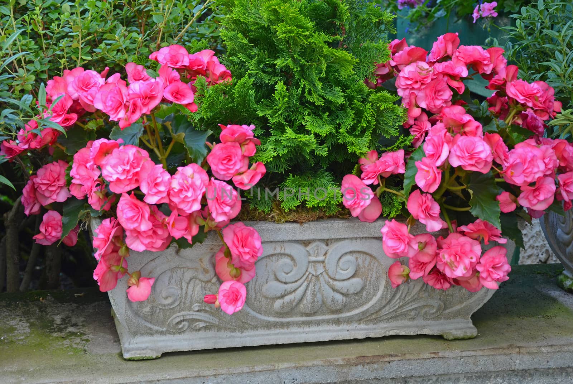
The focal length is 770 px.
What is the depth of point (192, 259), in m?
1.127
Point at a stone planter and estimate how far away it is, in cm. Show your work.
Pixel: (288, 293)
Endpoints: (110, 299), (491, 291)
Span in the image = sqrt((491 - 110)^2 + (299 - 291)^2) = 381 px
True span: about 57.6 cm
Distance from the camera = focal length * true span / span in the image = 770 * 57.6 / 381 = 116.4 cm
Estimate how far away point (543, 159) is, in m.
1.100
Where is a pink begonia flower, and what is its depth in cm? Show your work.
Pixel: (188, 188)
Endpoints: (179, 214), (196, 164)
Span in the image = sqrt((196 - 179)^2 + (214 - 164)^2) = 53 px
True span: about 7.0 cm
Distance from the camera = focal length * true span / span in the image = 770 * 7.0 / 53 = 101.7 cm
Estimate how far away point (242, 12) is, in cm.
114.9
